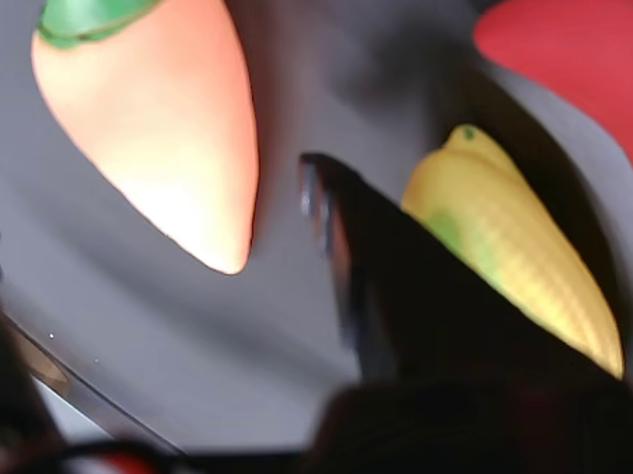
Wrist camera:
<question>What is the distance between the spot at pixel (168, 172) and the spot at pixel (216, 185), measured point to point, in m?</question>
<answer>0.013</answer>
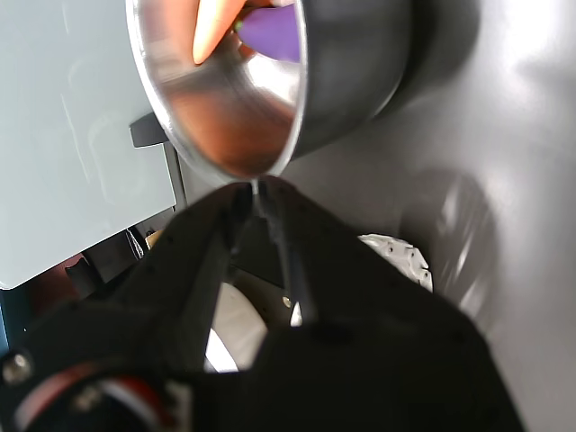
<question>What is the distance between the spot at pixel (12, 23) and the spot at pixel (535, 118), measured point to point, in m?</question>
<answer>0.549</answer>
